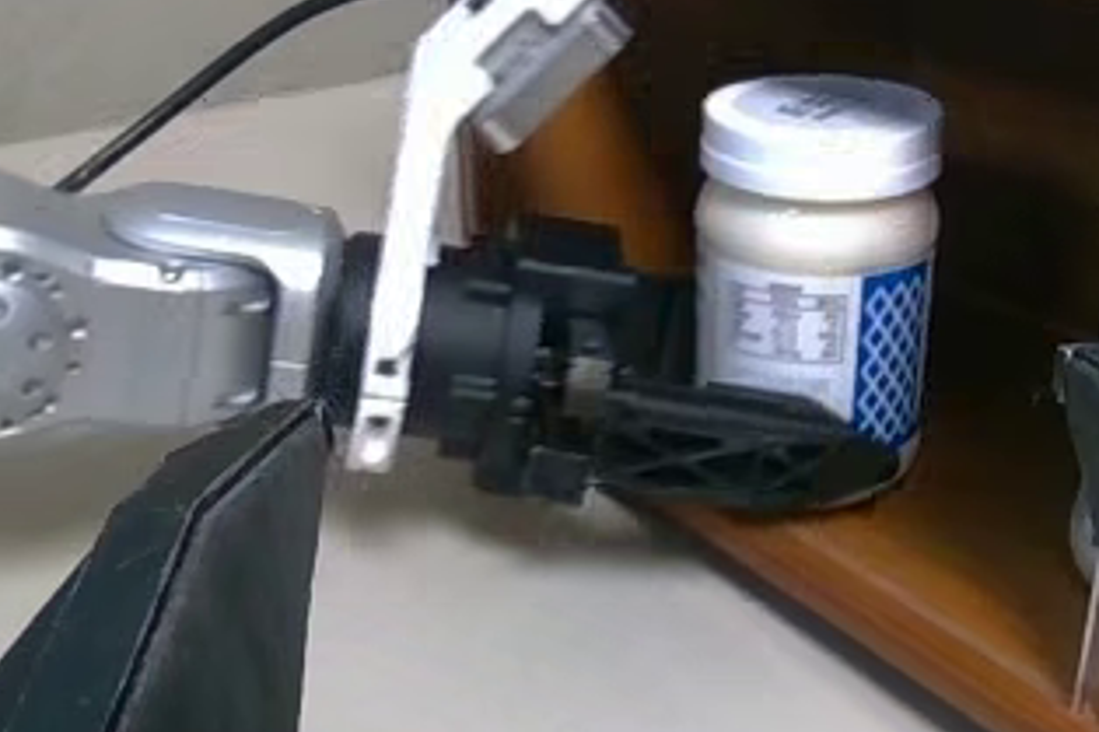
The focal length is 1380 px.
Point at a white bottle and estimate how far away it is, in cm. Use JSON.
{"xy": [813, 218], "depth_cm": 30.1}
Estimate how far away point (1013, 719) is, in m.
0.263
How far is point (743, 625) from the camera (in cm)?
32.1
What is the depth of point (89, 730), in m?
0.069
